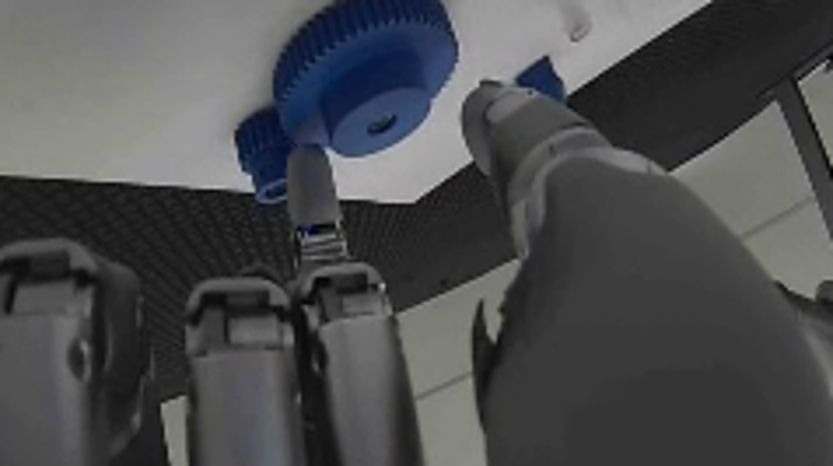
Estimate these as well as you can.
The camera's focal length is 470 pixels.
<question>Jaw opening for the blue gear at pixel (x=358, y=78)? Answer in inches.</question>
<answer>2.3 in</answer>
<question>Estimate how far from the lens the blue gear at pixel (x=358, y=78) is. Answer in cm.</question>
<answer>13.6 cm</answer>
